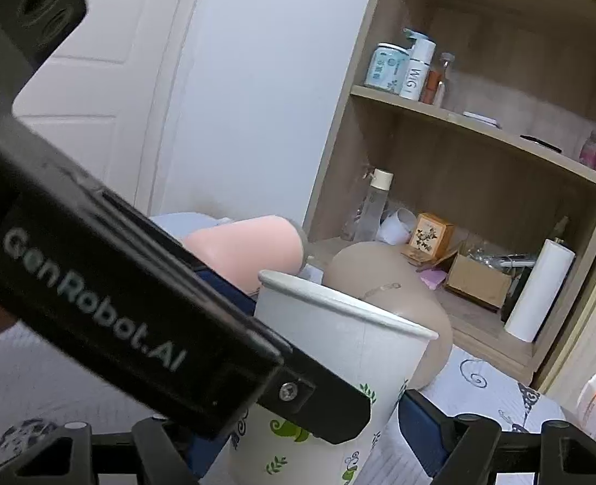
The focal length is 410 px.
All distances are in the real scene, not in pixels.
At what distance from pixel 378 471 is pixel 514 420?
0.14 m

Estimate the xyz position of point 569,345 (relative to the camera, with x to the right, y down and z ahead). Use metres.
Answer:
(0.396, 0.136, 0.480)

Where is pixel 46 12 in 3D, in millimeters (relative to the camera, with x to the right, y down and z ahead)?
(-86, -83, 103)

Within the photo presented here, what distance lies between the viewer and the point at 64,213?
0.181ft

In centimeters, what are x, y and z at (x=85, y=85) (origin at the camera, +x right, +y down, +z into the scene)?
(-67.5, -52.8, 110.8)

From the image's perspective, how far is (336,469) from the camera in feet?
0.37

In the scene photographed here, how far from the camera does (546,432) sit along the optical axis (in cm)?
7.4

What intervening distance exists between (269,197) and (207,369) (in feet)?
3.99

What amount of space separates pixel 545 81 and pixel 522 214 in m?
0.31

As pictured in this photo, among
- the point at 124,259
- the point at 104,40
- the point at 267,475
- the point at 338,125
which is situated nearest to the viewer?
the point at 124,259

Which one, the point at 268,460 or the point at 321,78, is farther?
the point at 321,78

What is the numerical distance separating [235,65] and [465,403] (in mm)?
1276

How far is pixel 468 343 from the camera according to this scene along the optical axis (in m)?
0.59

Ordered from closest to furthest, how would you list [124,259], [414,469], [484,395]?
[124,259], [414,469], [484,395]

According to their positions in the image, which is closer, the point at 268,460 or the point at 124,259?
the point at 124,259

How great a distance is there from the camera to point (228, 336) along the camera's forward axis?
2.53 inches

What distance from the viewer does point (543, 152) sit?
1.727 feet

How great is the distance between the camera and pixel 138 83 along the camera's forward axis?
1259 mm

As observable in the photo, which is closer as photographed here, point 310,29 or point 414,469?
point 414,469

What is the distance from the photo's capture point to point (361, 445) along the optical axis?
0.11 m

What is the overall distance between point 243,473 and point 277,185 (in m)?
1.16

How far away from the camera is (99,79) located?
1.14 meters

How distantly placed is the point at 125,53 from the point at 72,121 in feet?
0.92
